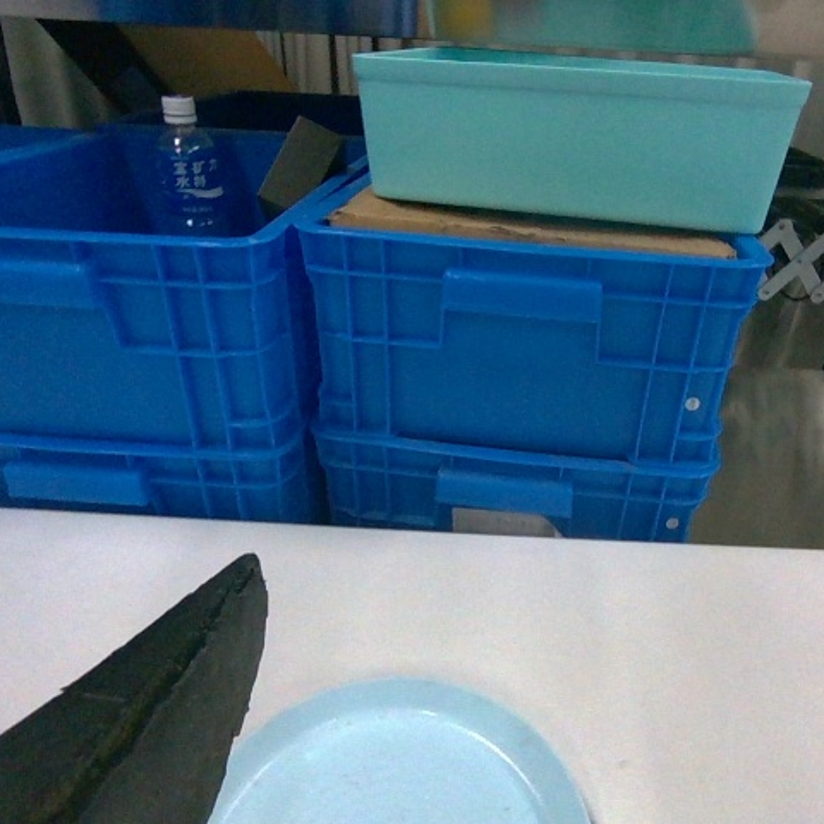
Of the two upright gridlines in a rule-of-thirds overlay, which one, left or right, is closer to the teal container at column 572, row 129?
a. right
b. left
a. right
Right or left: which direction should I push the teal container at column 572, row 129 to widen its gap from the photo's centre line?
a. right
b. left
a. right
